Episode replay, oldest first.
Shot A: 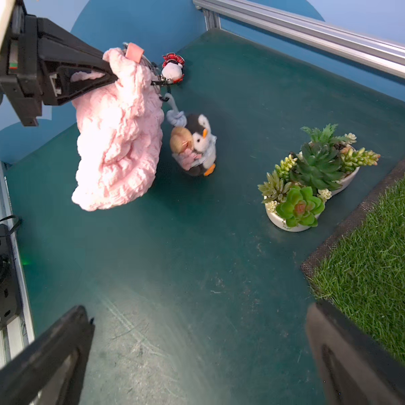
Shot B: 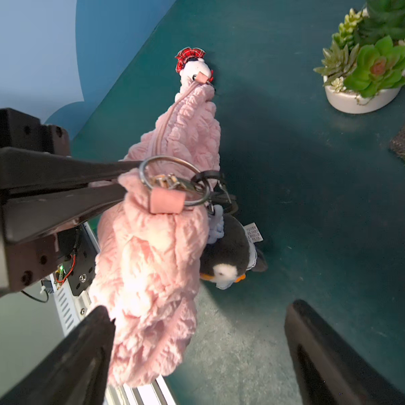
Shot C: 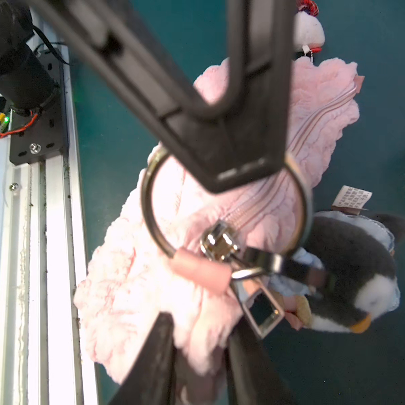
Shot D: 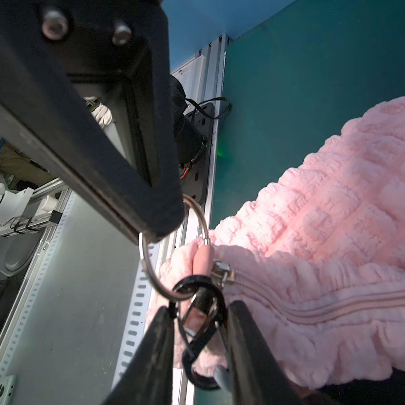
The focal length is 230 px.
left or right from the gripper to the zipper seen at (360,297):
right
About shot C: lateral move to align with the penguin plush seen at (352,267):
right by 3.8 in
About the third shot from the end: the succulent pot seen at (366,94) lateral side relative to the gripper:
right
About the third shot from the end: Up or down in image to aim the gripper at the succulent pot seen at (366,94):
up
